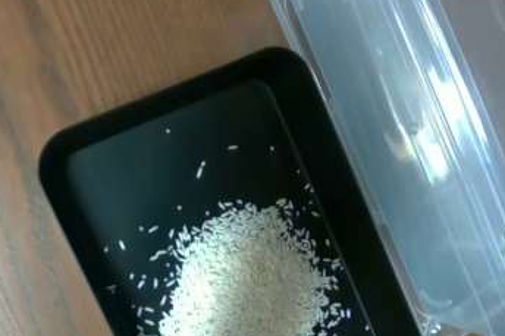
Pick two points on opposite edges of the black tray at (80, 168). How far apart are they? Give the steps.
Actual span ≈ 18.9 cm
Edge pixels: (114, 334), (371, 226)
Span in pixels = √((371 - 114)² + (334 - 226)²) = 279 px
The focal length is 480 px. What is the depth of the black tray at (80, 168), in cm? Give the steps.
Depth = focal length · actual span / span in pixels = 480 · 18.9 / 279 = 32.5 cm
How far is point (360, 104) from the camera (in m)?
0.327
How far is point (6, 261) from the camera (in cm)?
29.2
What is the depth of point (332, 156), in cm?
32.6
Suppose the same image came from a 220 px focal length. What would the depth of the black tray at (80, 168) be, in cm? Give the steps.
Depth = focal length · actual span / span in pixels = 220 · 18.9 / 279 = 14.9 cm
